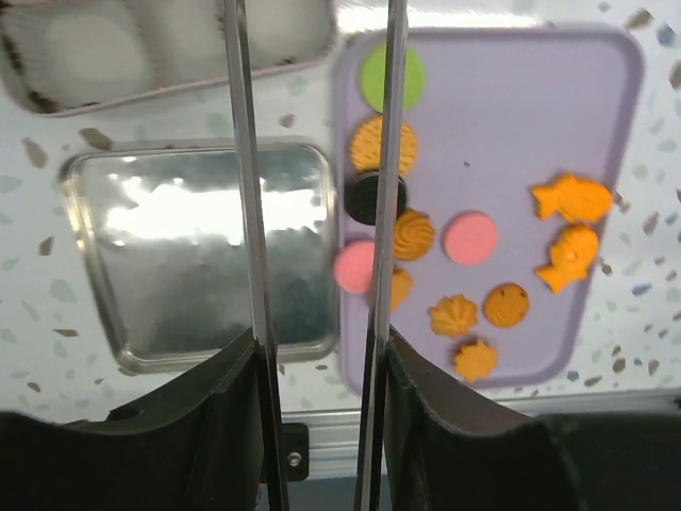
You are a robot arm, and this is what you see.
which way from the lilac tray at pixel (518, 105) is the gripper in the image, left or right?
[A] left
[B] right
A
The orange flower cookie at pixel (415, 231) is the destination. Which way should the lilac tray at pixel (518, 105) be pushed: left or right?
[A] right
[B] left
B
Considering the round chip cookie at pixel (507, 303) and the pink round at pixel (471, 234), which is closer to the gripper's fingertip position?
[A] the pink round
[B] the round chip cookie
A
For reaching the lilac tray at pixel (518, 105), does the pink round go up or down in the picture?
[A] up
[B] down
A
